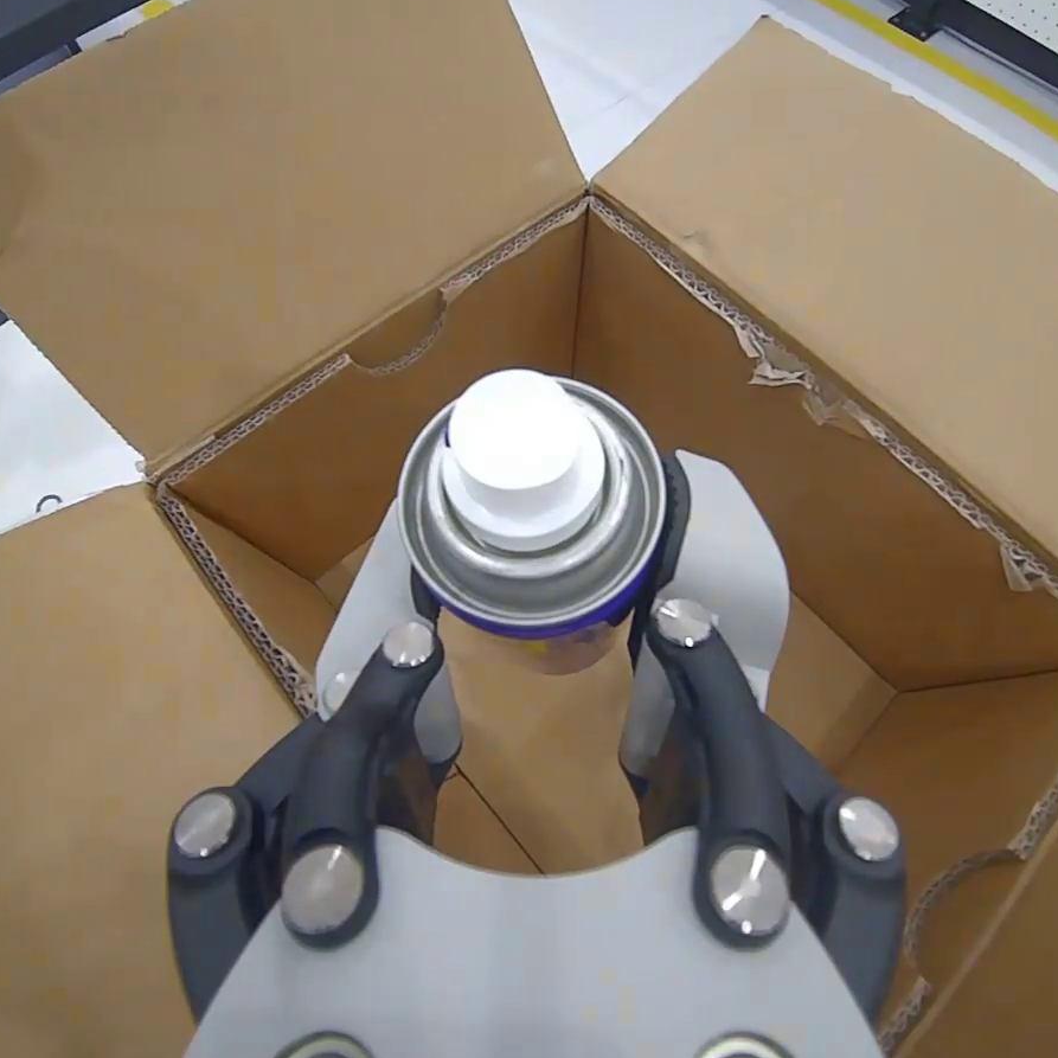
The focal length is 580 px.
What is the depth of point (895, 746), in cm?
28.8
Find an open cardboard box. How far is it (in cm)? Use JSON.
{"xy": [889, 348], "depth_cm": 22.3}
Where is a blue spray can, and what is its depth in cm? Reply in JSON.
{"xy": [529, 488], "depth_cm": 7.7}
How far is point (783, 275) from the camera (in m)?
0.236
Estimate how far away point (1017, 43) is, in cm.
146.0
